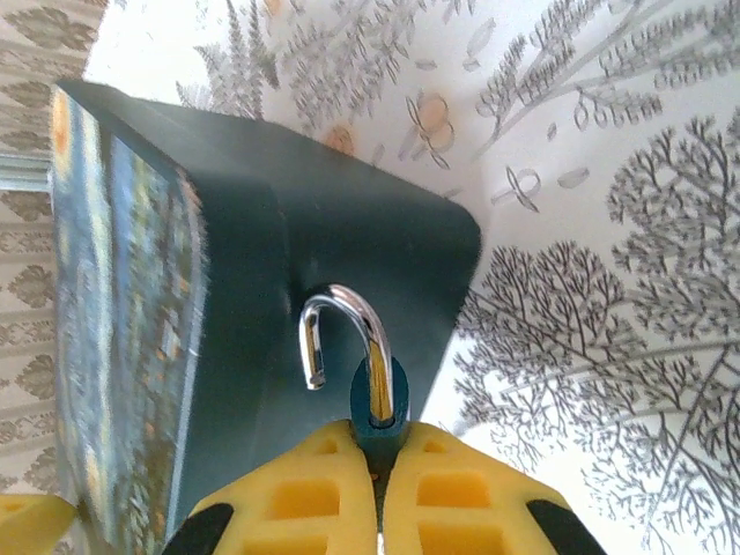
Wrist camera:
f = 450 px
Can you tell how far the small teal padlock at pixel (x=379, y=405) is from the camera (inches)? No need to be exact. 3 inches
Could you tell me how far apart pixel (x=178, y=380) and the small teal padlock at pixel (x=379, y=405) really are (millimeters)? 35 millimeters
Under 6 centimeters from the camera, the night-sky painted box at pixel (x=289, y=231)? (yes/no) no
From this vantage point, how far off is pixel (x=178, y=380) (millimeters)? 78 millimeters
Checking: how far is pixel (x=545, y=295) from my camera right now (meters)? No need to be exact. 0.11 meters
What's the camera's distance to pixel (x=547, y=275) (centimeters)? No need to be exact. 10 centimeters
